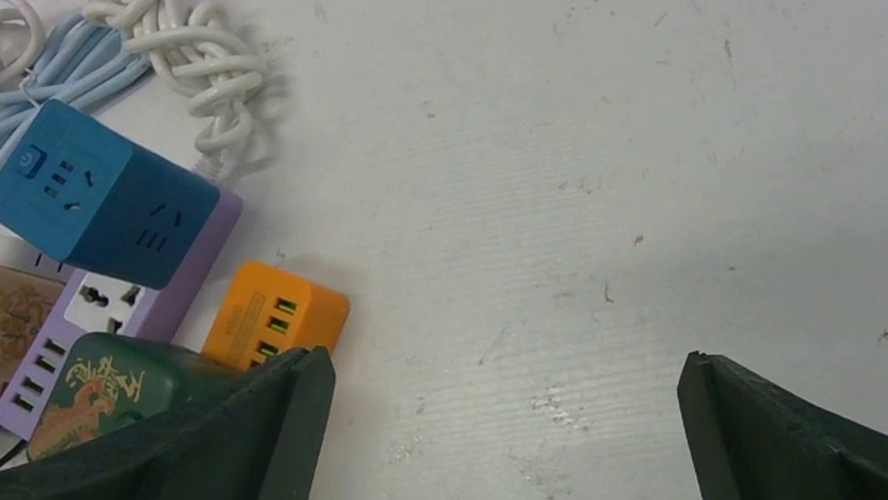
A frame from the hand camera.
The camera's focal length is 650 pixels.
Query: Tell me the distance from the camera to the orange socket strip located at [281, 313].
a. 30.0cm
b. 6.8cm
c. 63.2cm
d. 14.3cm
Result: a.
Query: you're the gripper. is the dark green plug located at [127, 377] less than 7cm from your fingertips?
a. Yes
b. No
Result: b.
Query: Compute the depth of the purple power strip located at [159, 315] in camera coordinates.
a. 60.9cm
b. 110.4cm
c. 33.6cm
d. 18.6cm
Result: c.
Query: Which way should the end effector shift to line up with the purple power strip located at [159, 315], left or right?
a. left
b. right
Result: a.
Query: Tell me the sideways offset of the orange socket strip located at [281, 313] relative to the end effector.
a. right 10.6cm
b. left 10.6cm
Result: b.
